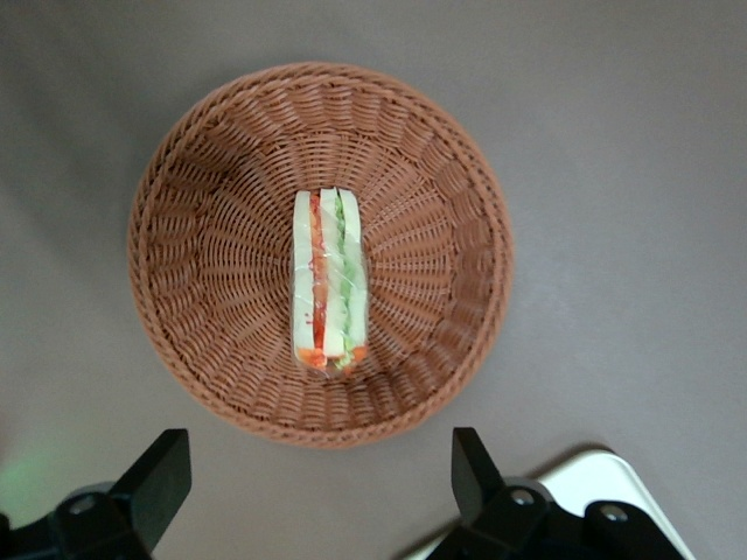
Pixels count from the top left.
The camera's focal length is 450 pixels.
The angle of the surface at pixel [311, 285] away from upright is 43°.
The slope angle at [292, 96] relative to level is 59°.
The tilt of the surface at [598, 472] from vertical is 89°.
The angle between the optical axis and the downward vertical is 11°.
